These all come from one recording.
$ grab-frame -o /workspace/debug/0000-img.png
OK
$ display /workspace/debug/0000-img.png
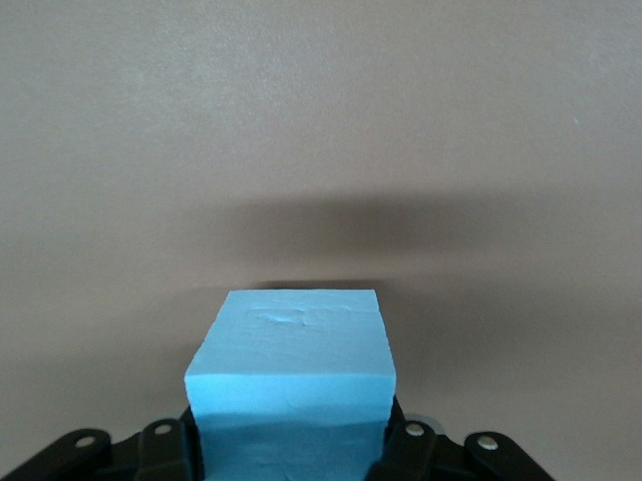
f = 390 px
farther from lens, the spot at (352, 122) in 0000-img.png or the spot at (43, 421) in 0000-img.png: The spot at (43, 421) in 0000-img.png.
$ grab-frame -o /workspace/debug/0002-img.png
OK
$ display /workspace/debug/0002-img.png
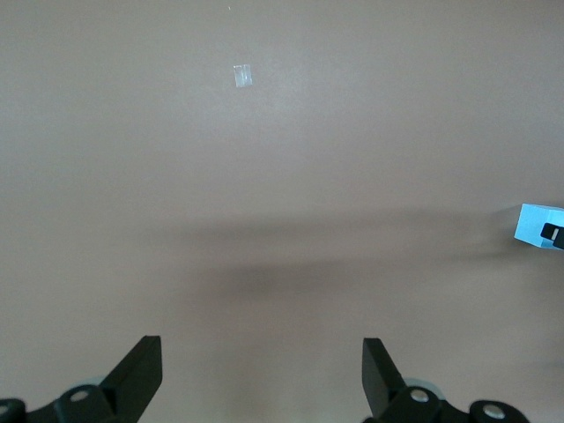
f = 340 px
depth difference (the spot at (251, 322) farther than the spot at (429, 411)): 49.7 centimeters.
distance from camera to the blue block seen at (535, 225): 53.4 centimeters.
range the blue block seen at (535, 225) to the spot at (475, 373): 29.7 centimeters.
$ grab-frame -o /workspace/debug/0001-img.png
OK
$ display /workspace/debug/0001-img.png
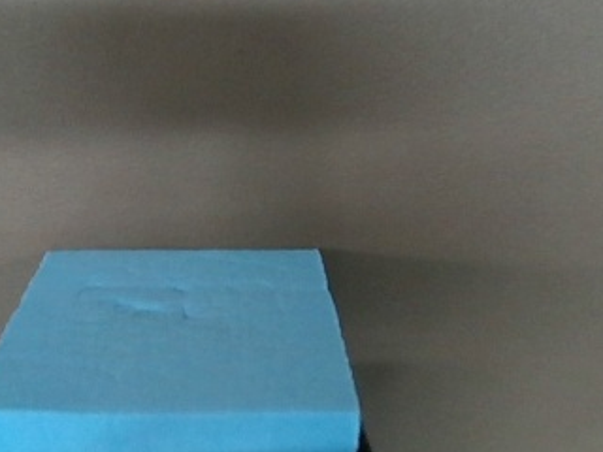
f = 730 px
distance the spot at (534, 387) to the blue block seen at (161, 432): 10.8 centimeters.
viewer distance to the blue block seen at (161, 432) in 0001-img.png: 11.6 centimeters.
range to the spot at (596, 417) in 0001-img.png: 19.6 centimeters.
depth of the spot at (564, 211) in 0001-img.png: 17.1 centimeters.
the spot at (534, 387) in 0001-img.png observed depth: 19.0 centimeters.
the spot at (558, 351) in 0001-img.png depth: 18.6 centimeters.
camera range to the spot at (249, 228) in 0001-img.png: 16.6 centimeters.
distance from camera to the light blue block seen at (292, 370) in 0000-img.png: 11.6 centimeters.
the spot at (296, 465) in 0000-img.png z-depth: 12.7 centimeters.
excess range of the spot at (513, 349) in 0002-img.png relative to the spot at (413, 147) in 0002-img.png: 8.7 centimeters.
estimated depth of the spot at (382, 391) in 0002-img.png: 11.8 centimeters.
